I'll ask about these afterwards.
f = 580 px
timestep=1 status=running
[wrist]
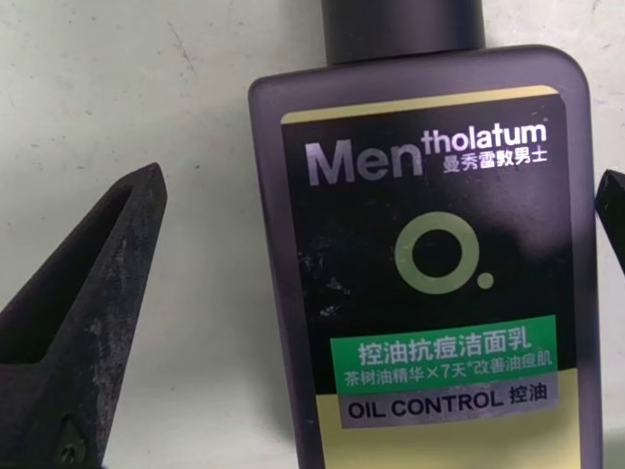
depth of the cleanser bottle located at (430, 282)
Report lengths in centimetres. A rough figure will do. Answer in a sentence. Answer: Seen from the camera, the cleanser bottle located at (430, 282) lies at a depth of 11 centimetres.
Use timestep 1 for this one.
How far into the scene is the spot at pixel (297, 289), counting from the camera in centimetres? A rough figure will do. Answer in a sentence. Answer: The image puts the spot at pixel (297, 289) at a depth of 11 centimetres.
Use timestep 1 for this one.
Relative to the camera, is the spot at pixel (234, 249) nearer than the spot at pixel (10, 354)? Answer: No.
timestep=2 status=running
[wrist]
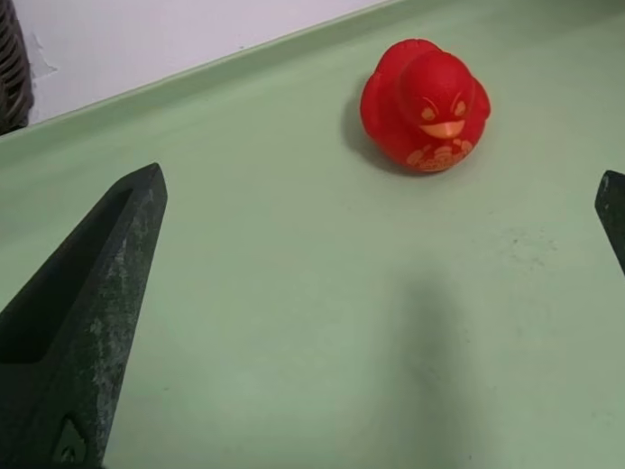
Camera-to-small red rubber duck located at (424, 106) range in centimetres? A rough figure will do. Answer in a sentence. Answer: From the lens, the small red rubber duck located at (424, 106) is about 19 centimetres away.
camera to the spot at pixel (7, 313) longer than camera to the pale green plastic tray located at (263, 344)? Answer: No.
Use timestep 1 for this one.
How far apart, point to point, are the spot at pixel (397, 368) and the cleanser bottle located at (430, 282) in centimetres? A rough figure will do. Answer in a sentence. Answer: The real-world distance between the spot at pixel (397, 368) and the cleanser bottle located at (430, 282) is approximately 2 centimetres.
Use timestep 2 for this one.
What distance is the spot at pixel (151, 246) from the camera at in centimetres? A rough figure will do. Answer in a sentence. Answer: The spot at pixel (151, 246) lies at roughly 12 centimetres from the camera.
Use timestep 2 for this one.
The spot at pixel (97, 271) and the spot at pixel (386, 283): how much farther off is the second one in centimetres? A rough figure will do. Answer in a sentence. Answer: Depth-wise, the spot at pixel (386, 283) exceeds the spot at pixel (97, 271) by 10 centimetres.
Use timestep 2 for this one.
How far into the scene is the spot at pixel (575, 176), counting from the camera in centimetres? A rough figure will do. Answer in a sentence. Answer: The camera's distance to the spot at pixel (575, 176) comes out to 21 centimetres.
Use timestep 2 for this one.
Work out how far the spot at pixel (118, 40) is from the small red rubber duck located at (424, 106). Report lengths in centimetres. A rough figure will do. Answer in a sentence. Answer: The distance of the spot at pixel (118, 40) from the small red rubber duck located at (424, 106) is about 16 centimetres.
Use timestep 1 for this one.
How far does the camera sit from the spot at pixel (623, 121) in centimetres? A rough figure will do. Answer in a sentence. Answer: The spot at pixel (623, 121) appears at a camera distance of 14 centimetres.
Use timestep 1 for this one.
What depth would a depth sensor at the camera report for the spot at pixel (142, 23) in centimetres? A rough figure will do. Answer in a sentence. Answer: The spot at pixel (142, 23) sits 14 centimetres from the camera.
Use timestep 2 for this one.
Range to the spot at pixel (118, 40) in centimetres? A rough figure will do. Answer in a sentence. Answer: The spot at pixel (118, 40) has a depth from the camera of 27 centimetres.
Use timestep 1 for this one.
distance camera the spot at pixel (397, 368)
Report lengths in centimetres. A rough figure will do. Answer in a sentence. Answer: The depth of the spot at pixel (397, 368) is 11 centimetres.
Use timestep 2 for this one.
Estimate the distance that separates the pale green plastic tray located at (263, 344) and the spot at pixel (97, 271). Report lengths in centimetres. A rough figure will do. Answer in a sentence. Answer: In the real scene, the pale green plastic tray located at (263, 344) and the spot at pixel (97, 271) are separated by 10 centimetres, point to point.
